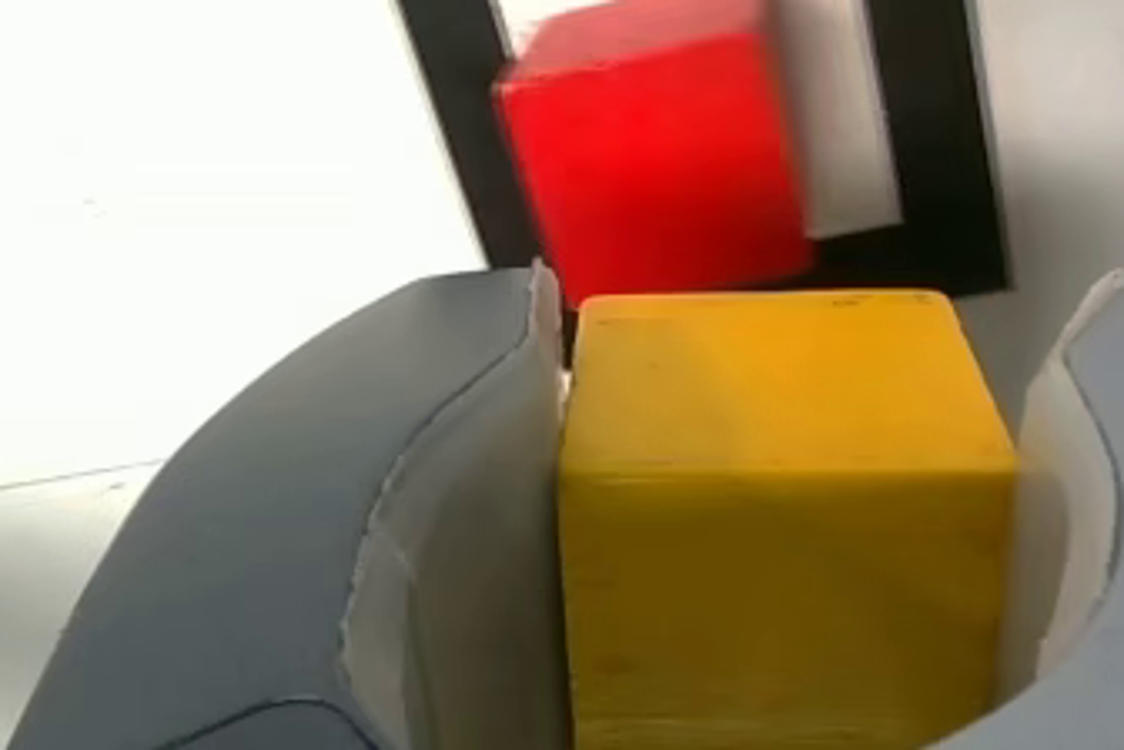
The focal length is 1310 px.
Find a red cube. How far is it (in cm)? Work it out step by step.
Position in the image: (643, 115)
Edges: (516, 162), (784, 122)
Size in pixels = √((784 - 516)² + (162 - 122)²) = 271 px
True size ≈ 4.2 cm
Distance from the camera = focal length × true size / size in pixels = 1310 × 4.2 / 271 = 20.3 cm
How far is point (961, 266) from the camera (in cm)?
24.4
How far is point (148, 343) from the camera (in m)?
0.282
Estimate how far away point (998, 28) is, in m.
0.221
